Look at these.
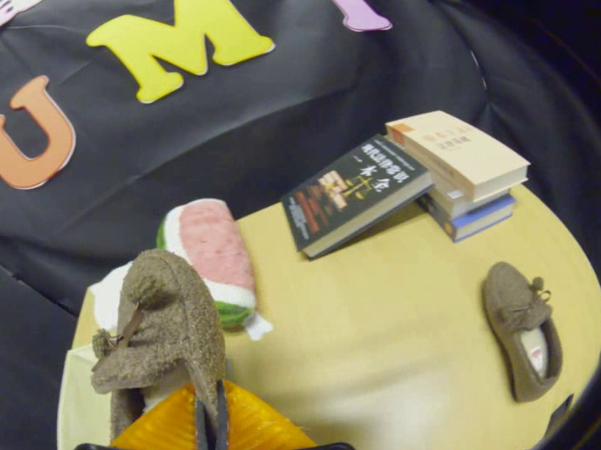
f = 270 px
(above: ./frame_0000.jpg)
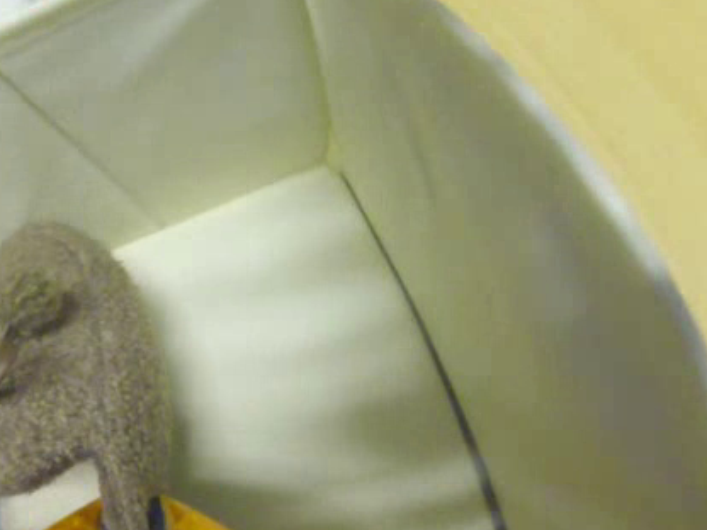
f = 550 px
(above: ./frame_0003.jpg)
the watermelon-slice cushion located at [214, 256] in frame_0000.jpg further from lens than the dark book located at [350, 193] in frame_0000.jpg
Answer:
no
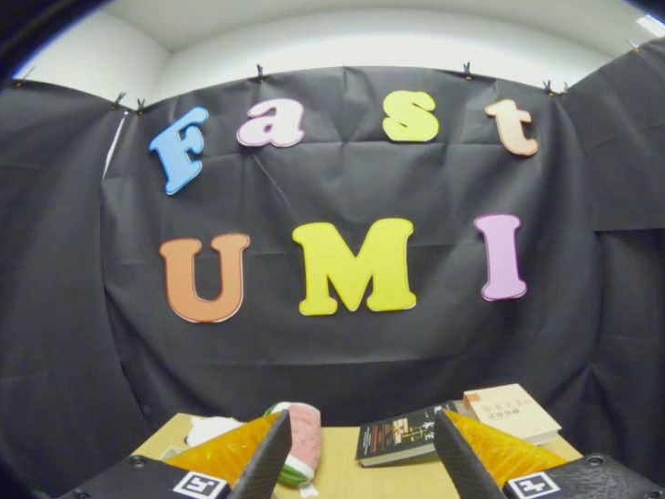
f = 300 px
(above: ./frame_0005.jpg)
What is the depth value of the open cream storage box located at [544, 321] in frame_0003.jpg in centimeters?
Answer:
approximately 11.8 centimeters
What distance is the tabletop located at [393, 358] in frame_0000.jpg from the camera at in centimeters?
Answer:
approximately 30.1 centimeters
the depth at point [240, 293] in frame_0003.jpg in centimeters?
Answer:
approximately 22.7 centimeters
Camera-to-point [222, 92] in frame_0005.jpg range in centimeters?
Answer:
approximately 96.7 centimeters
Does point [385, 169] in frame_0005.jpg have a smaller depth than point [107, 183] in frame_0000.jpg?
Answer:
no
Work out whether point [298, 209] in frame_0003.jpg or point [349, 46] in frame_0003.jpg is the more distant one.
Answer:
point [298, 209] in frame_0003.jpg
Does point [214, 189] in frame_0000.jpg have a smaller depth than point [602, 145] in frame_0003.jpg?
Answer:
no
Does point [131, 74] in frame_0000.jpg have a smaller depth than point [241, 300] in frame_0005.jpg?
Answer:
yes
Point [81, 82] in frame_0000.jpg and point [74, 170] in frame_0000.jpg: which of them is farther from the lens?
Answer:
point [74, 170] in frame_0000.jpg
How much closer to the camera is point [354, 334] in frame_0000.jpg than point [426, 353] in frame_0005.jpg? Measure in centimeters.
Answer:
46.7 centimeters
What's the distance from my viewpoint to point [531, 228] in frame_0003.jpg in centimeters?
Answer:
approximately 10.9 centimeters
